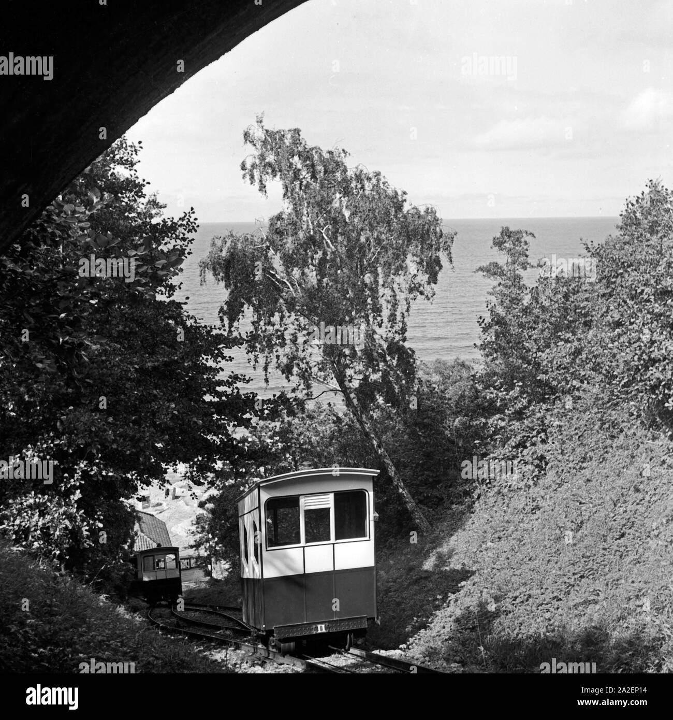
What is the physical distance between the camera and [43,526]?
1620cm

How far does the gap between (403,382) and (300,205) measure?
6.93 metres

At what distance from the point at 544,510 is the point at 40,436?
468 inches

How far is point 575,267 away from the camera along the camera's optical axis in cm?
2275

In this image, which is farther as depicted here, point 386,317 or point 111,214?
point 386,317

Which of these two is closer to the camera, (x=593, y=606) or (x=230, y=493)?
(x=593, y=606)

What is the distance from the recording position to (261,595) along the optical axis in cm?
1284

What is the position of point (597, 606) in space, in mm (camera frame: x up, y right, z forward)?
(-4163, 4408, 12367)

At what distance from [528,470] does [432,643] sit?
731cm

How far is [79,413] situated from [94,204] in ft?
34.7

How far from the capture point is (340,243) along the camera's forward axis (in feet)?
79.0

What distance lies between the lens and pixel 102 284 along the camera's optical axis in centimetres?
1428

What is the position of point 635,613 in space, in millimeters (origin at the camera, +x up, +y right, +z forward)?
(-4007, 4745, 11586)

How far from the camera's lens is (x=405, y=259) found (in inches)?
961

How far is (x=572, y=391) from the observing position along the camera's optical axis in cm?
2050

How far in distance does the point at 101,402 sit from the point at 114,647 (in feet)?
24.4

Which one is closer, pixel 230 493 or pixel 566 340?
pixel 566 340

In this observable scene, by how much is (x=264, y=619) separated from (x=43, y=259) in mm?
7074

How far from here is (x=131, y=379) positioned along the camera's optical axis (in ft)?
58.3

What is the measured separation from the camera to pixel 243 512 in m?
14.7
